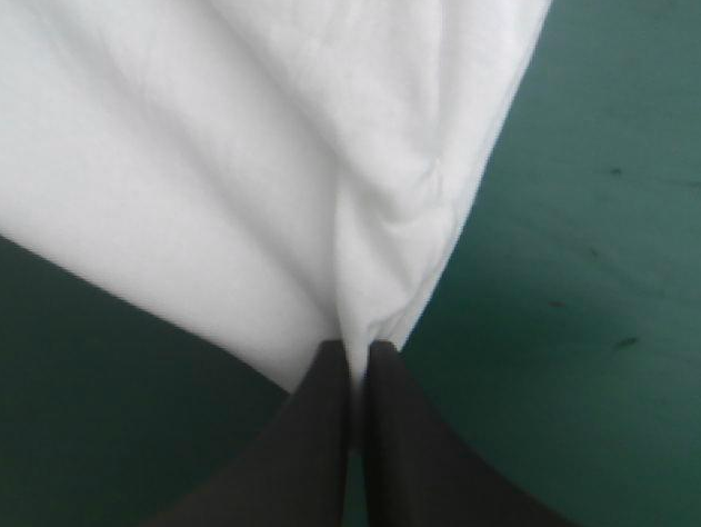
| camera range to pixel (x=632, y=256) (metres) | 0.128 |
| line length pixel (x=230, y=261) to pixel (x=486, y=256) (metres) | 0.062 |
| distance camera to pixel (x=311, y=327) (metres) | 0.136 |
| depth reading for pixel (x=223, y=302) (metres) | 0.138 |
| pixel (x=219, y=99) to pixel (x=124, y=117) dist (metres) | 0.024 |
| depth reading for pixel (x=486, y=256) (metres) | 0.132 |
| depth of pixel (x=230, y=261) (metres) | 0.136 |
